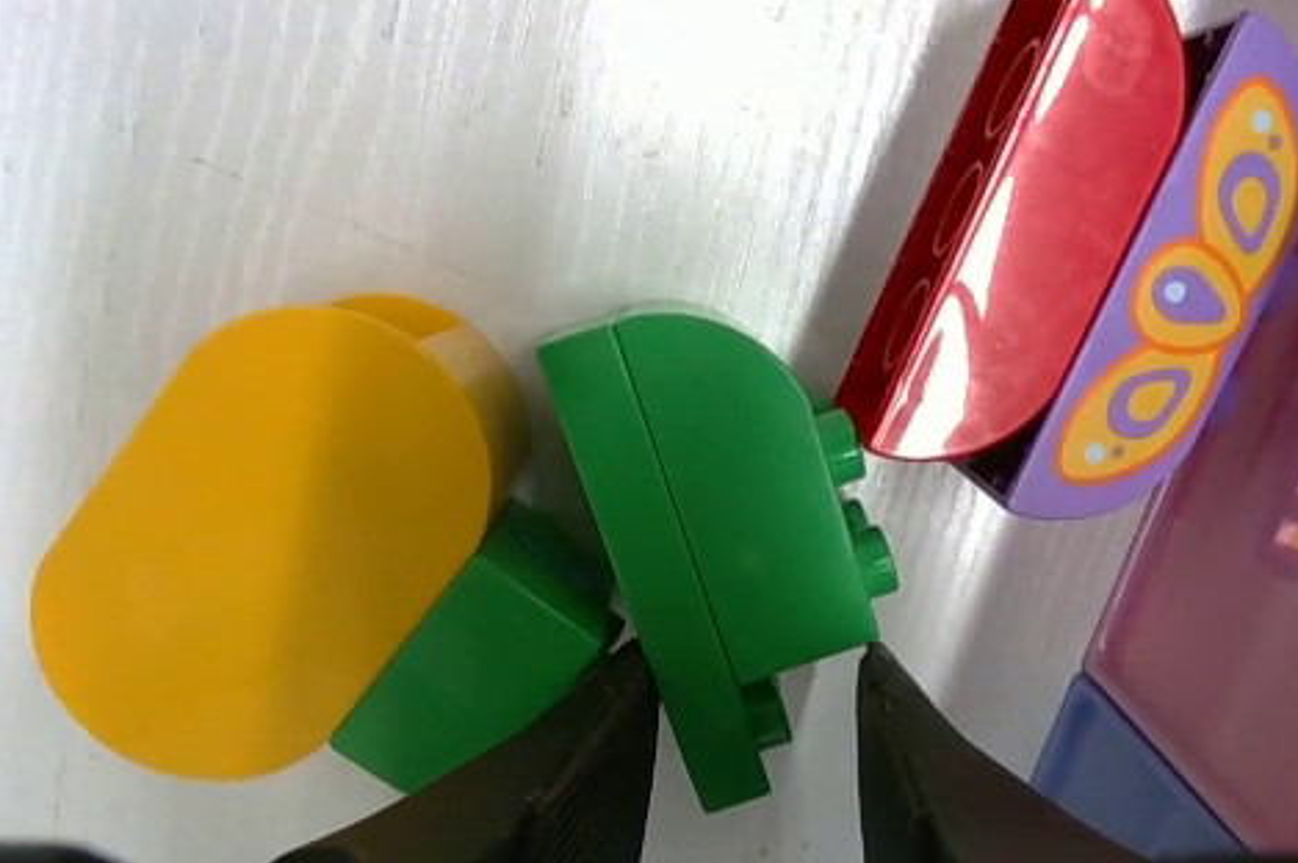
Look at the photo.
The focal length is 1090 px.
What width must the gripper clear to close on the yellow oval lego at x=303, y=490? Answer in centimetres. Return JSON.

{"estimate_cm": 3.8}

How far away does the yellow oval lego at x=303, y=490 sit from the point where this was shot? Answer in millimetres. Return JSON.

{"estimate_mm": 125}

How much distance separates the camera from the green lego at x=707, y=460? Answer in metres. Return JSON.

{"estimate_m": 0.129}

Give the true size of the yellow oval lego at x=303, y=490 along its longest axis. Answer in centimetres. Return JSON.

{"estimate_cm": 6.8}

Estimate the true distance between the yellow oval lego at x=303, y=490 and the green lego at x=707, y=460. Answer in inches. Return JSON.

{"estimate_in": 1.8}

